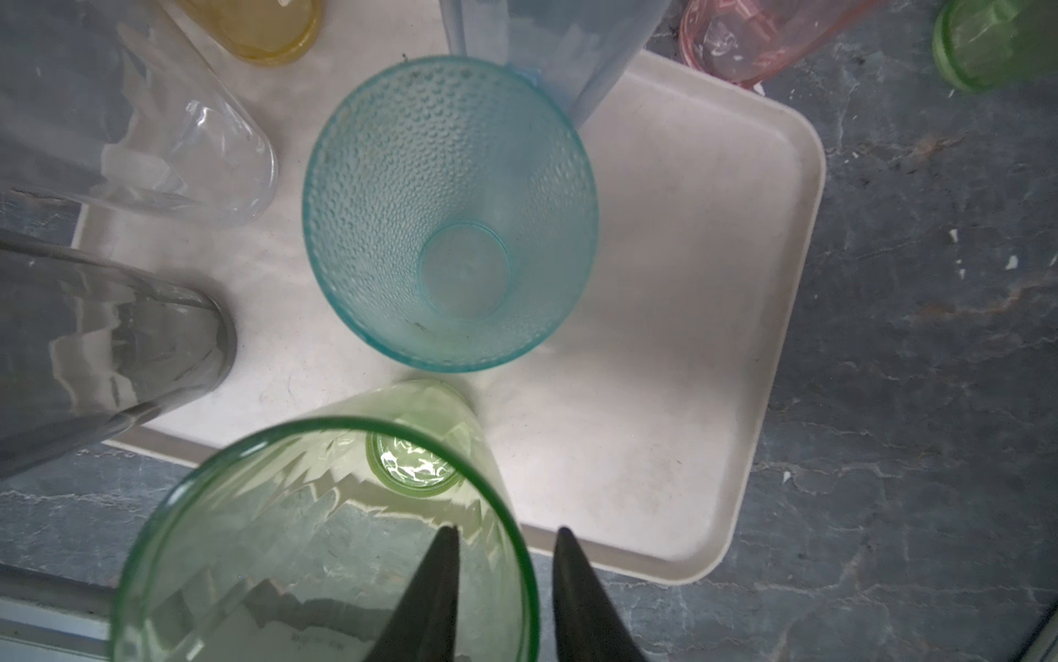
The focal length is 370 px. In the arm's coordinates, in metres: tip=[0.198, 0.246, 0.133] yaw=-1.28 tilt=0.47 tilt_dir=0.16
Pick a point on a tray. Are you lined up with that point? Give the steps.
Tray: pixel (714, 401)
Spot straight below the gripper: (501, 543)
Offset right in the image ≈ 0.139 m
Offset up in the image ≈ 0.011 m
Image right, in the arm's axes = (cos(yaw), sin(yaw)) = (cos(-1.28), sin(-1.28)) = (0.287, -0.958)
Image up, in the arm's axes = (-sin(yaw), cos(yaw)) = (0.958, 0.287)
Move = offset right · image right + offset up · image up = 0.139 · (0.287, -0.958) + 0.011 · (0.958, 0.287) = (0.050, -0.130) m
New position = tip + move = (0.198, 0.246) + (0.050, -0.130) = (0.248, 0.116) m
Length of the move = √(0.050² + (-0.130)²) = 0.139 m
Lined up (within 0.02 m)? 0.139 ≥ 0.02, so no
